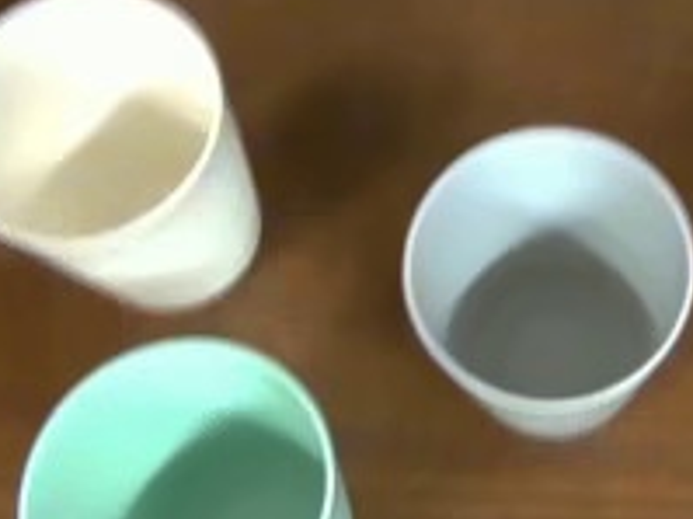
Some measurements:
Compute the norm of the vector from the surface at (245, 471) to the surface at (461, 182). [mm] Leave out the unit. 120
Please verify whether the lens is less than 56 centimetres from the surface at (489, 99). yes
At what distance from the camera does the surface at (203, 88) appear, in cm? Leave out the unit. 35.8
